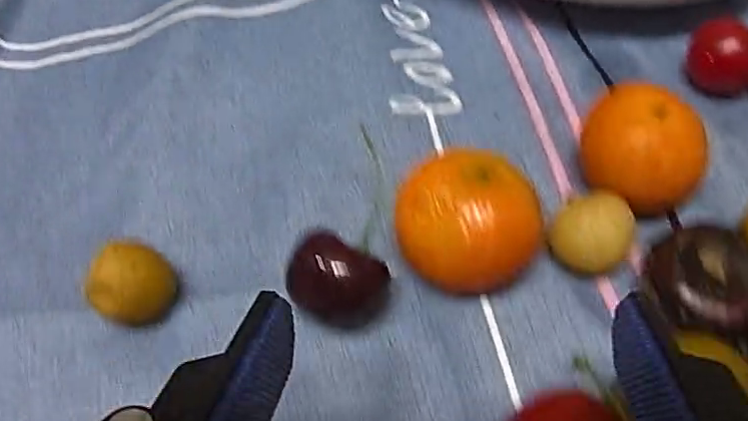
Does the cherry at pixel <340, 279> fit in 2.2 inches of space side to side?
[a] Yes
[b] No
a

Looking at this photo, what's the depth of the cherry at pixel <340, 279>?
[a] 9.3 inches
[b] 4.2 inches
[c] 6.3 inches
c

